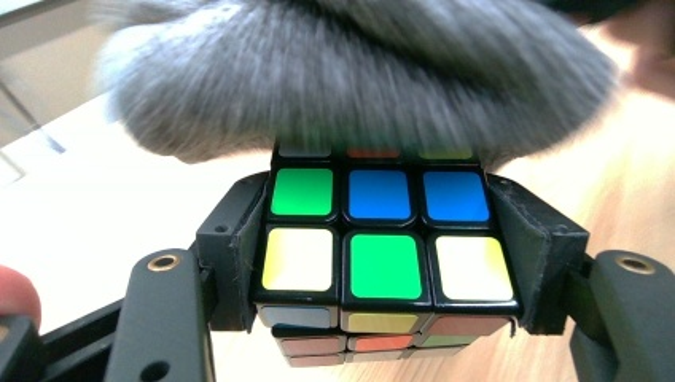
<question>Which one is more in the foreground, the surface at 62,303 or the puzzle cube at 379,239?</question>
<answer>Pretty sure it's the puzzle cube at 379,239.</answer>
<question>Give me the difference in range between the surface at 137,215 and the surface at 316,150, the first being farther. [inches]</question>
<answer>Roughly 8.1 in.</answer>
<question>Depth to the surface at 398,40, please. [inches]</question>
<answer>2.8 in.</answer>
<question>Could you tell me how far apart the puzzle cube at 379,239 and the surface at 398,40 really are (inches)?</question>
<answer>Straight line: 1.8 in.</answer>
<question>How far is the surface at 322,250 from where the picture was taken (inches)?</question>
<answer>Close to 3.2 in.</answer>
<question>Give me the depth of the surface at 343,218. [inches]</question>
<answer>Around 3.5 in.</answer>
